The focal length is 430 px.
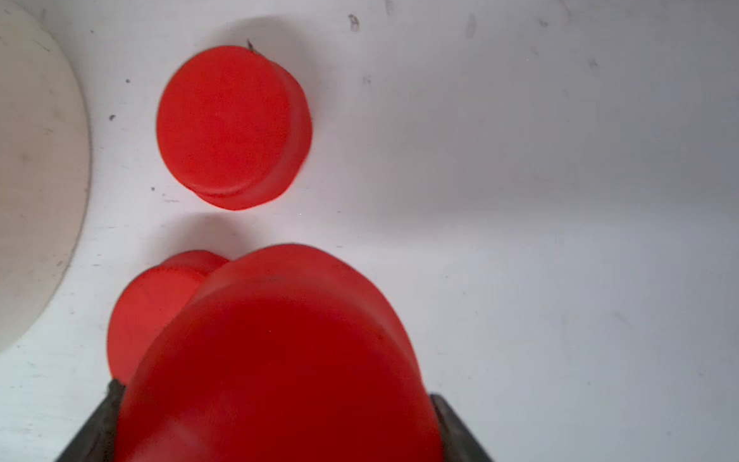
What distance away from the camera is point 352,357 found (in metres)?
0.081

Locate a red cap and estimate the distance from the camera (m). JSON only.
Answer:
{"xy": [280, 391], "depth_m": 0.077}

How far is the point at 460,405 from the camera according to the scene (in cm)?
20.0

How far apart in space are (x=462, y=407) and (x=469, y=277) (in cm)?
5.0

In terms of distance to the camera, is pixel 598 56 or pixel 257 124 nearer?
pixel 257 124

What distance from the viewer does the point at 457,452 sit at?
88 mm

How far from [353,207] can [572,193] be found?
0.296ft

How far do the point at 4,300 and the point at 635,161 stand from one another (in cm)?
27.8

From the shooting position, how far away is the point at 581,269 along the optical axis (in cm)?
19.8

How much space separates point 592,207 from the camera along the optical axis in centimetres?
19.8

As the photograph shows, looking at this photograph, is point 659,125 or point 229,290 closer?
point 229,290

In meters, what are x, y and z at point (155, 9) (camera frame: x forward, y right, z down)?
(0.203, -0.116, -0.113)

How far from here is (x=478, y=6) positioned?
7.81 inches

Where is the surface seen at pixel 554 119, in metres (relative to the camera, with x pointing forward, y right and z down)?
(0.198, 0.076, -0.046)

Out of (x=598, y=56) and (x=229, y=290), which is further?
(x=598, y=56)

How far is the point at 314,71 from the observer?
201mm

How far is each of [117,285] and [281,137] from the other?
118 millimetres

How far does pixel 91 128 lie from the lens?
205mm
